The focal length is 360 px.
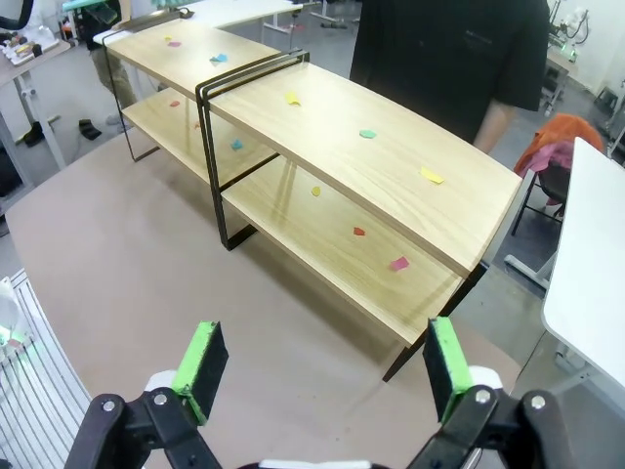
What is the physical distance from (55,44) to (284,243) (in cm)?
165.8

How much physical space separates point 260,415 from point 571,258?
79.4 centimetres

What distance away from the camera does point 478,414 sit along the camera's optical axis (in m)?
0.078

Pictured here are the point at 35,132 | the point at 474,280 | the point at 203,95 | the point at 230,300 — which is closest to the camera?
the point at 474,280

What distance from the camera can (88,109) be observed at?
193.6 cm

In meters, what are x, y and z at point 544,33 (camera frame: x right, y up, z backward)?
(0.432, 0.385, -0.460)

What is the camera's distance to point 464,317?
134.5 cm

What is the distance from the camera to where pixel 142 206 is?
0.706 metres

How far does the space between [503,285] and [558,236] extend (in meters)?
0.565

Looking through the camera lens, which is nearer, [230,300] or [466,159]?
[466,159]

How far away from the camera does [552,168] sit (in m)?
1.431

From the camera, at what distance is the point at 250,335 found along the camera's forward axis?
560mm

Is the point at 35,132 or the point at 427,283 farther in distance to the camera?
the point at 35,132

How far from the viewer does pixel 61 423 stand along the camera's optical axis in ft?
1.574

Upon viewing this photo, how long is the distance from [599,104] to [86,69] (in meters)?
5.569

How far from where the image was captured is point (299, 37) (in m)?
3.009

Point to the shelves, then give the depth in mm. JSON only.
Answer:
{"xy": [332, 127], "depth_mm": 406}

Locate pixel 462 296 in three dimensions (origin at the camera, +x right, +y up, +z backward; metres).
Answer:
(0.146, -0.048, -0.311)
